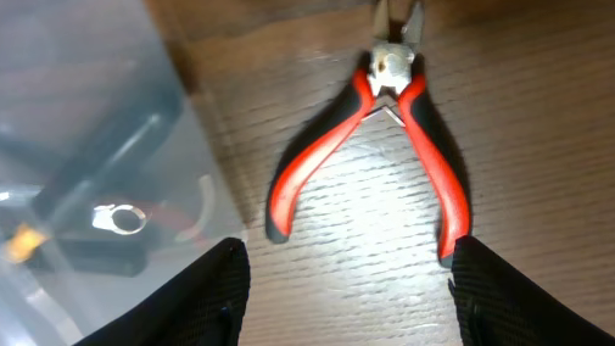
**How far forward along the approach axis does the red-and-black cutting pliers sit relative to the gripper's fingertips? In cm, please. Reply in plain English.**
6.0 centimeters or so.

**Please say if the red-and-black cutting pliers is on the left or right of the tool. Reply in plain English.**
For the red-and-black cutting pliers, it's right.

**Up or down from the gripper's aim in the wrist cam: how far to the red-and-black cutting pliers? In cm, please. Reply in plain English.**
Nudge it 3.0 centimeters up.

